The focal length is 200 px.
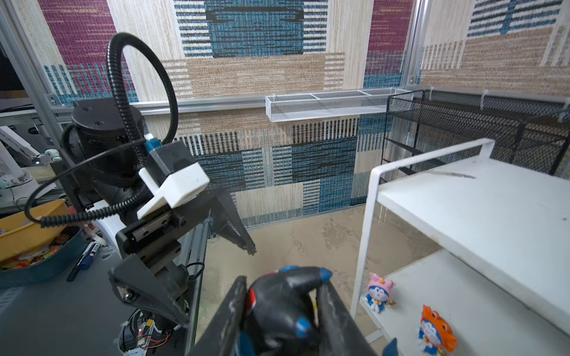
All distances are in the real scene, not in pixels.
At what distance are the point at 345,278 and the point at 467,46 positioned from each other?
0.63 meters

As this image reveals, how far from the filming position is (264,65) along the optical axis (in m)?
0.58

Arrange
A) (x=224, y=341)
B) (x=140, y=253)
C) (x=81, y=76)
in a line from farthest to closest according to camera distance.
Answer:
(x=81, y=76)
(x=140, y=253)
(x=224, y=341)

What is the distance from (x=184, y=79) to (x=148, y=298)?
1.706 ft

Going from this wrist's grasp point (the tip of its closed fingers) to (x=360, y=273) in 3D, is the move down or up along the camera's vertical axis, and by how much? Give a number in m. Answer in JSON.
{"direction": "down", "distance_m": 0.080}

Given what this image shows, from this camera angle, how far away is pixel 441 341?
21.9cm

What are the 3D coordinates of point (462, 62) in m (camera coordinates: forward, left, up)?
(0.524, -0.473, 0.276)

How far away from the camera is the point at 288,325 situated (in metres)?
0.07

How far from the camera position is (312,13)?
0.55 m

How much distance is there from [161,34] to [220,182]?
40.9cm

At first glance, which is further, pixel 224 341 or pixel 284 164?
pixel 284 164

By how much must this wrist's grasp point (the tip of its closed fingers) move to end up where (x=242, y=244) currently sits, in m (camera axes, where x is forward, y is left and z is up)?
(0.169, 0.050, -0.035)

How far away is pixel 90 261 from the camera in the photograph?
23.40 inches

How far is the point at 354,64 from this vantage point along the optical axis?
636 millimetres

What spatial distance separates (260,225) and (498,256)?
2.308ft

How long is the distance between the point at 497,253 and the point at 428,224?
0.04 m

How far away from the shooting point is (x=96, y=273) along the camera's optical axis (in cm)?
56.8

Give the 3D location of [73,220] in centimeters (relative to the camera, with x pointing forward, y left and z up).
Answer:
(18.3, 19.0, -3.8)

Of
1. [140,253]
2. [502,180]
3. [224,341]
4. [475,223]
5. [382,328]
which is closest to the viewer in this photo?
[224,341]

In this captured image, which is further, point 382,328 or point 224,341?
point 382,328

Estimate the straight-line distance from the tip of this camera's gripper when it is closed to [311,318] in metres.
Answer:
0.02

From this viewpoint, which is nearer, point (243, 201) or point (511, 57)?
point (511, 57)

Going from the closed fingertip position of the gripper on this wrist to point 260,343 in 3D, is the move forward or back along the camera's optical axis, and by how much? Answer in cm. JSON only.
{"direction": "back", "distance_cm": 2.2}

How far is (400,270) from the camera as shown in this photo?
1.098ft

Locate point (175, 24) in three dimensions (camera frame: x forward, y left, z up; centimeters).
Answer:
(49.7, 26.5, 35.0)

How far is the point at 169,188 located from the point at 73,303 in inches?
23.86

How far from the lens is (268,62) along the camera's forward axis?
57.8cm
